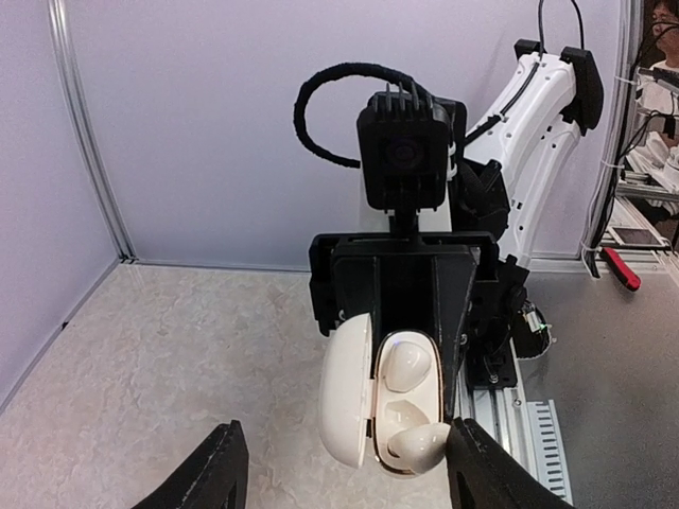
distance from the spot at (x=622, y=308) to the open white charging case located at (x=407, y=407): 62.7 cm.
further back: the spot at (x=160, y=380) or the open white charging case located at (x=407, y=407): The spot at (x=160, y=380).
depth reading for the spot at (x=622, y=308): 52.4 cm.
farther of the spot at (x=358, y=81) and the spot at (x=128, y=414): The spot at (x=358, y=81).
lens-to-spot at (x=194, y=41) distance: 53.5 cm.
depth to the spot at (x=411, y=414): 11.1 cm.
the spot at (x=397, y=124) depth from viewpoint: 13.1 cm.
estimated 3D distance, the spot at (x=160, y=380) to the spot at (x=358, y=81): 54.6 cm.
